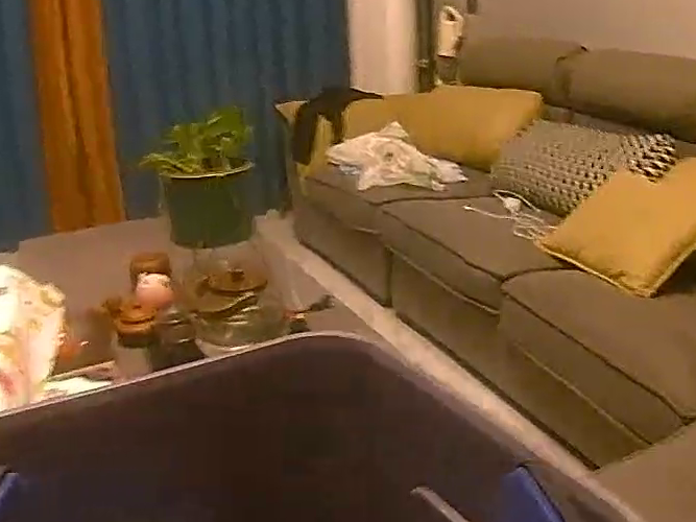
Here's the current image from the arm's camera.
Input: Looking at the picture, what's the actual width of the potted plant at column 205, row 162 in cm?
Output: 19.7 centimeters or so.
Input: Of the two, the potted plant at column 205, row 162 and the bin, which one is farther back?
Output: The potted plant lies farther out.
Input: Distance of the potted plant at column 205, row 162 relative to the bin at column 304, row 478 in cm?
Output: Straight line: 107.2 centimeters.
